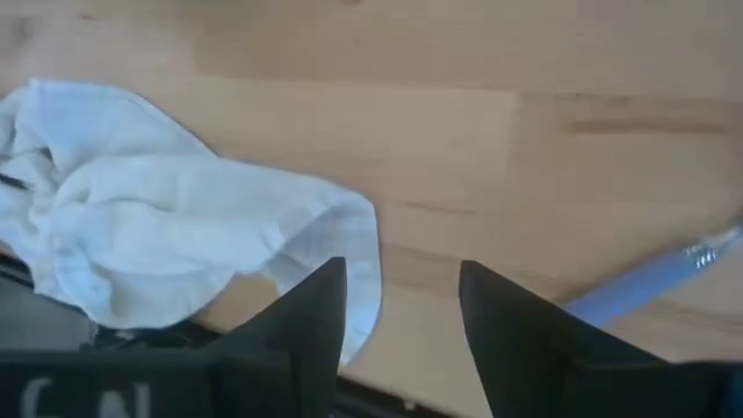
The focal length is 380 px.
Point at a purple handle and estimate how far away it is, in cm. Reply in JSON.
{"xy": [639, 288], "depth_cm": 18.3}
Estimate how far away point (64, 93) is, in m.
0.308
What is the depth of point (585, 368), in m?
0.050
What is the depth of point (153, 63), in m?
0.306
